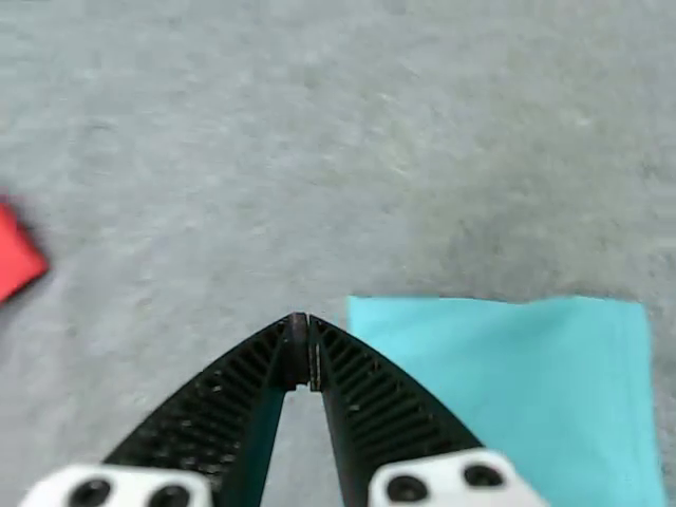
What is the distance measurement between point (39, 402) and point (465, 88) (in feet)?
1.114

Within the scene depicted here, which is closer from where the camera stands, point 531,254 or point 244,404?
point 244,404

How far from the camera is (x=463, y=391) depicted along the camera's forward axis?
0.271 metres

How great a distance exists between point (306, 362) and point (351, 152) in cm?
22.4

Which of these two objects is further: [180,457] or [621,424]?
[621,424]

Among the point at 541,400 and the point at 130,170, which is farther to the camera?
the point at 130,170

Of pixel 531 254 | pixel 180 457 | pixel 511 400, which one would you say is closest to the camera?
pixel 180 457

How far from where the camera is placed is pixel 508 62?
34.7 centimetres

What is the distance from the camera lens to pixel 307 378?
124mm

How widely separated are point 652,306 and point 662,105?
148 millimetres

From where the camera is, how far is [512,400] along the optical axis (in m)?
0.271

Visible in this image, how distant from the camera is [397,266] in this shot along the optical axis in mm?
306

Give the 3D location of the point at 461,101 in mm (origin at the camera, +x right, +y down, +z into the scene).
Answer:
(96, -103, 338)

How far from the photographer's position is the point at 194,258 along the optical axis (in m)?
0.303

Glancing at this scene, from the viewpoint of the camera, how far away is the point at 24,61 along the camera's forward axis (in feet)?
1.102

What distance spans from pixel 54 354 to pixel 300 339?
22.6cm

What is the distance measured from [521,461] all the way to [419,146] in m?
0.201

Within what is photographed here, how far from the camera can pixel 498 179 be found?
1.059 feet

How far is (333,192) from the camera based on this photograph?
31.8 centimetres

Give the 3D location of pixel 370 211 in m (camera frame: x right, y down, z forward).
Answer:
(0.030, -0.024, 0.315)

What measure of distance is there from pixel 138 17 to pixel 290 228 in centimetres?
19.4

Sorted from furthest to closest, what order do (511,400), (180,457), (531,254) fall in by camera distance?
(531,254) → (511,400) → (180,457)

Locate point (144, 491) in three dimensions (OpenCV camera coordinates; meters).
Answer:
(-0.026, 0.035, 0.070)
